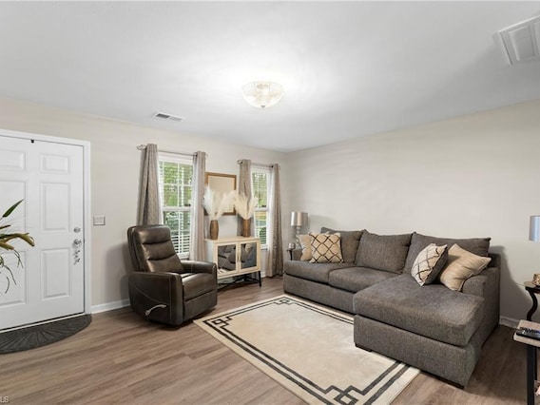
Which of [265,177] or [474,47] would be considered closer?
[474,47]

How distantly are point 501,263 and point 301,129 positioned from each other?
2.99m

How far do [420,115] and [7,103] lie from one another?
476 cm

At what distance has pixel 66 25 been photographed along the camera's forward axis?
5.85 feet

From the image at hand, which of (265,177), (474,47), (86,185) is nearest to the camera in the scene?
(474,47)

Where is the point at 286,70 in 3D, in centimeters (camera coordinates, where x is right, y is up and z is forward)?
(14, 111, 234)

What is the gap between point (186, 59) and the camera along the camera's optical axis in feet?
7.11

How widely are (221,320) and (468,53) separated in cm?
345

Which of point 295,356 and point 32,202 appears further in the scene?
point 32,202

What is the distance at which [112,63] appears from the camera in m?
2.24

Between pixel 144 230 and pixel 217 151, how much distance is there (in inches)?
73.6

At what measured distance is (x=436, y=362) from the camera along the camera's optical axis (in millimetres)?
2130

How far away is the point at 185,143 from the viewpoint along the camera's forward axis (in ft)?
14.2

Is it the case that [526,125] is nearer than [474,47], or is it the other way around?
[474,47]

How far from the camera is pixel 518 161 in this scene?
310cm

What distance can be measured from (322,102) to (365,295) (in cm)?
206

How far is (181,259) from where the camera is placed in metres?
4.33

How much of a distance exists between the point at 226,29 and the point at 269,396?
2525mm

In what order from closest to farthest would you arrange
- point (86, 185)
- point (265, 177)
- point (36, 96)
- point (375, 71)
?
point (375, 71)
point (36, 96)
point (86, 185)
point (265, 177)

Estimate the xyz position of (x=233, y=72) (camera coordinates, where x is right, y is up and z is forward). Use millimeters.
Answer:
(-312, 1109, 2370)

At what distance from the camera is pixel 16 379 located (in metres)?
2.15

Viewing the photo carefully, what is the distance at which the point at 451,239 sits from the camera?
11.1 ft

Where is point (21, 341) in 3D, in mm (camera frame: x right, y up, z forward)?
(-2437, -1364, 2743)
